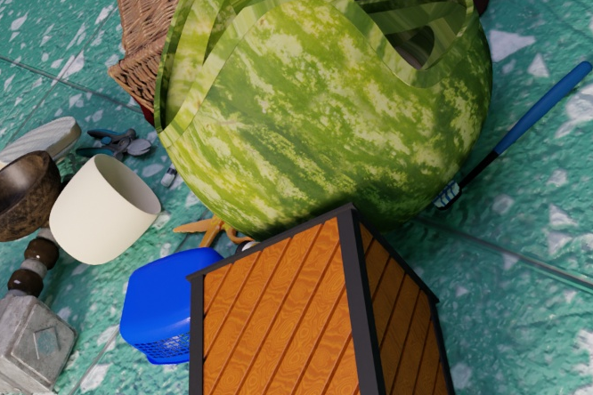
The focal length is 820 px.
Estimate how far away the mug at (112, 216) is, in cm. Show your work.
Edges: (136, 173), (65, 252)
Real size ~ 11.7 cm
Apparent size = sqrt((136 - 65)**2 + (252 - 173)**2) = 106 px
Depth = focal length * real size / apparent size = 820 * 11.7 / 106 = 90.5 cm
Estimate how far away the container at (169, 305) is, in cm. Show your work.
Edges: (193, 248), (154, 364)
Real size ~ 11.4 cm
Apparent size = sqrt((193 - 154)**2 + (364 - 248)**2) = 122 px
Depth = focal length * real size / apparent size = 820 * 11.4 / 122 = 76.6 cm
